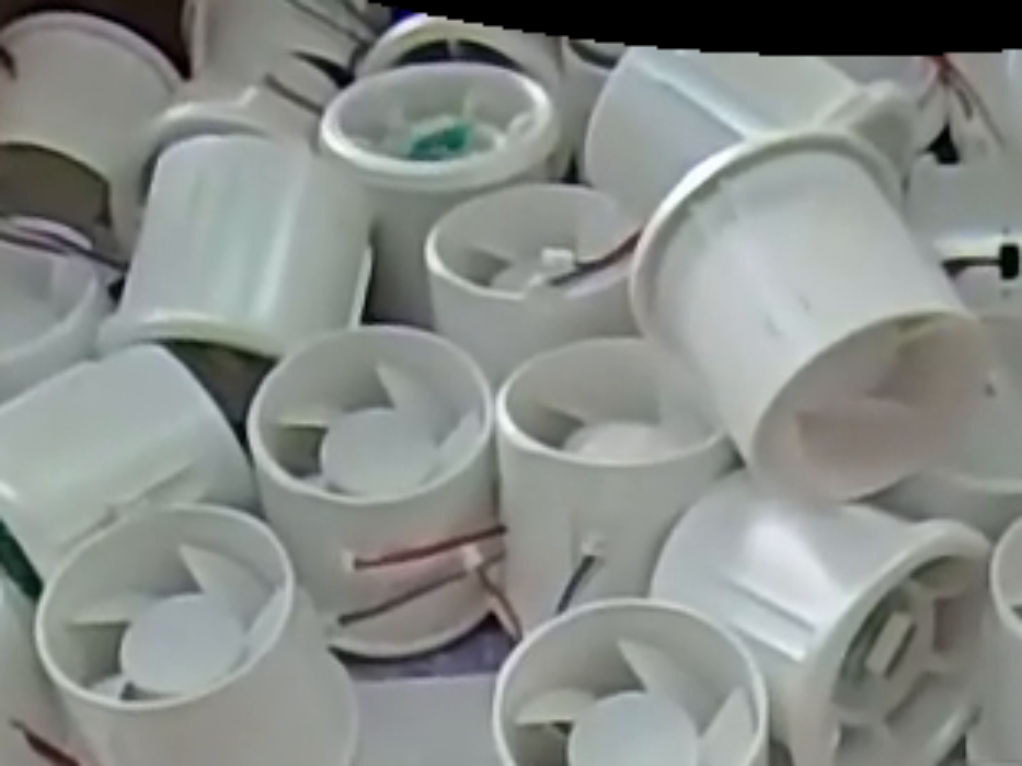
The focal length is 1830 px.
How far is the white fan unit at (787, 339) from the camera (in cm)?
35.8
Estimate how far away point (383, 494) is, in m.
0.38
